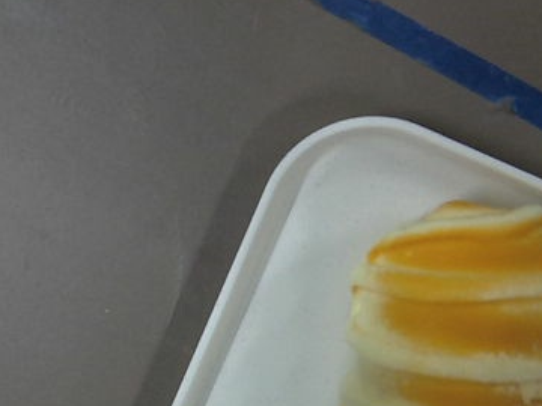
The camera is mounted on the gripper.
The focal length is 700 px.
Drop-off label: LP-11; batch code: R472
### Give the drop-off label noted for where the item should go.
LP-11

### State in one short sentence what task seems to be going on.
The robot may be picking up or placing food on a tray, though no action is visible yet.

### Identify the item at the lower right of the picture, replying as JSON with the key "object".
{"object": "bread"}

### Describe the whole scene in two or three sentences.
A white tray with a raised rim and rounded corner rests on a plain grey-brown surface, casting a shadow to its left. On it is a pale, ridged item with golden-brown patches that looks like bread, partly cut off by the right edge. A strip of blue tape crosses the top right corner.

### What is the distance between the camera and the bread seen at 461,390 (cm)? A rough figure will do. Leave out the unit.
19

